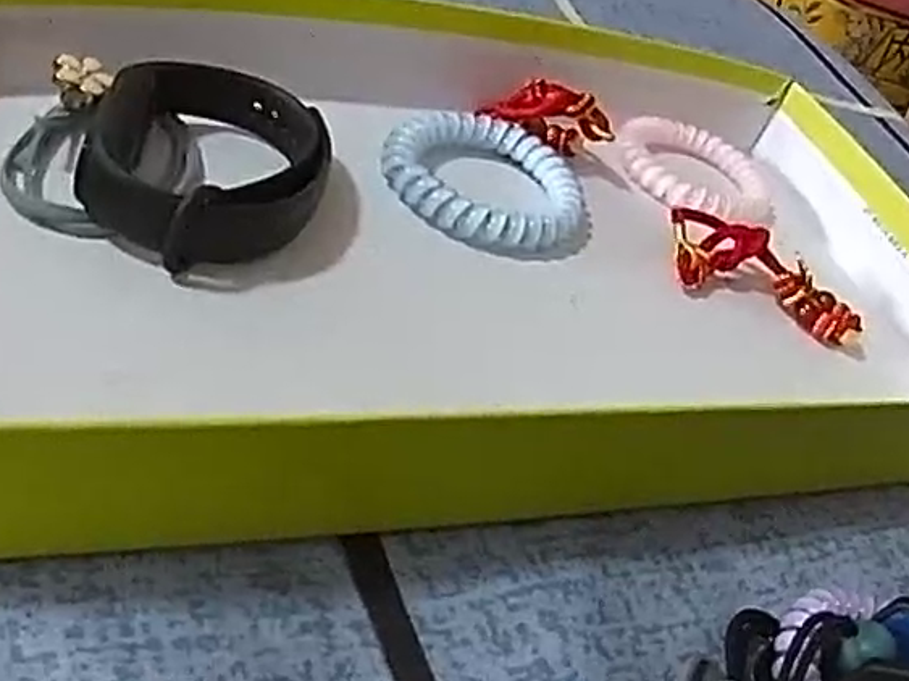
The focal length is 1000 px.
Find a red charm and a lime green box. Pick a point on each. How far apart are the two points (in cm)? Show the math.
Red charm: at (544, 107), depth ≈ 25.6 cm
Lime green box: at (15, 391), depth ≈ 16.6 cm
Offset in the image plane ≈ 13.6 cm
Depth offset = 25.6 - 16.6 = 9.0 cm
Distance = √(offset in the image plane² + depth offset²) = √(13.6² + 9.0²) = 16.3 cm
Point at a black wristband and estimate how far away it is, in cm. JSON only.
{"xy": [204, 223], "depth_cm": 18.9}
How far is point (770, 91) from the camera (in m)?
0.302
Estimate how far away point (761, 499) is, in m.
0.206
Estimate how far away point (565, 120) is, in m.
0.266
